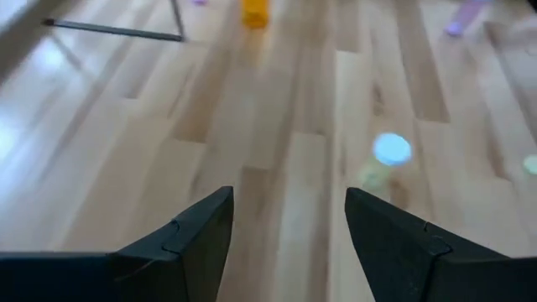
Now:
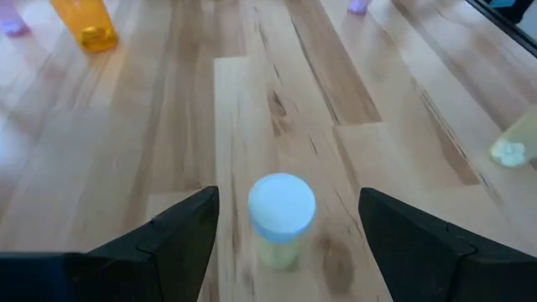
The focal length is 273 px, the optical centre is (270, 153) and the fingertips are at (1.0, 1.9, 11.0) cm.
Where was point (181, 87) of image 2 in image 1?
[312, 68]
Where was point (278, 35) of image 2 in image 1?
[385, 41]
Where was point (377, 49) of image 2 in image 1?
[461, 69]
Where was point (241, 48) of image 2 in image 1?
[356, 46]
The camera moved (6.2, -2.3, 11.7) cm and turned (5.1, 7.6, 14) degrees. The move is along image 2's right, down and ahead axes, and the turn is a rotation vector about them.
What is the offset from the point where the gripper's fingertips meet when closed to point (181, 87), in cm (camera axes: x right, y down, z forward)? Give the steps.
In image 1: (312, 68)
Lens distortion: small
With the camera's turn undone = (312, 68) rotated by (-5.1, -7.6, -14) degrees = (257, 91)
Disparity in x = 257 - 181 = 76 px
Pixels from centre = 257 - 270 = -13 px
Depth = (focal length * move right - pixels from centre * move ahead) / disparity = (273 * 6.2 - (-13) * 11.7) / 76 = (1692.6 - (-152.1)) / 76 = 1844.7 / 76 = 24.3 cm
Right of the camera = (x - centre x) * depth / focal length = (181 - 270) * 24.3 / 273 = -7.9 cm
Down from the camera = (y - centre y) * depth / focal length = (87 - 153) * 24.3 / 273 = -5.9 cm
From the fingertips = (right, down, depth) - fingertips = (-7.9, -5.9, 24.3) - (1.0, 1.9, 11.0) = (-8.9, -7.8, 13.3) cm
Is that point where the fingertips would close? no
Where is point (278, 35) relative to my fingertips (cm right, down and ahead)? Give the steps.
In image 1: (385, 41)
Lens distortion: small
With the camera's turn undone = (385, 41) rotated by (-5.1, -7.6, -14) degrees = (317, 54)
Disparity in x = 317 - 278 = 39 px
Pixels from centre = 317 - 270 = 47 px
Depth = (focal length * move right - pixels from centre * move ahead) / disparity = (273 * 6.2 - 47 * 11.7) / 39 = (1692.6 - 549.9) / 39 = 1142.7 / 39 = 29.3 cm
Right of the camera = (x - centre x) * depth / focal length = (278 - 270) * 29.3 / 273 = 0.9 cm
Down from the camera = (y - centre y) * depth / focal length = (35 - 153) * 29.3 / 273 = -12.7 cm
From the fingertips = (right, down, depth) - fingertips = (0.9, -12.7, 29.3) - (1.0, 1.9, 11.0) = (-0.1, -14.6, 18.3) cm
Is that point where the fingertips would close? no
